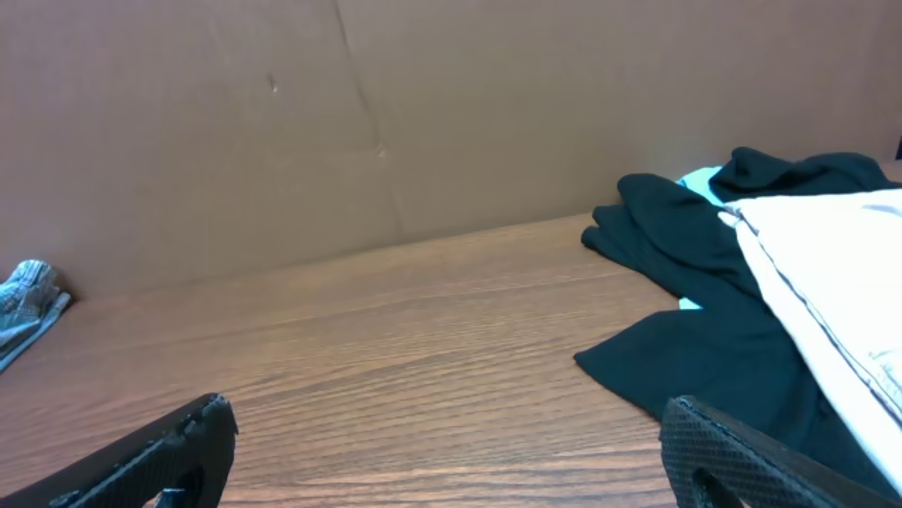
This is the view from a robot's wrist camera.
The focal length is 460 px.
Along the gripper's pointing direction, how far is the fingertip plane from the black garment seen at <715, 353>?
About 19.4 centimeters along the axis.
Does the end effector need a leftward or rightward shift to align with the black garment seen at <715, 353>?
I'm going with right.
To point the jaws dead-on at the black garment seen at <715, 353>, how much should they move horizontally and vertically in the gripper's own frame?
Move the gripper 19.0 centimeters right and 12.9 centimeters down.
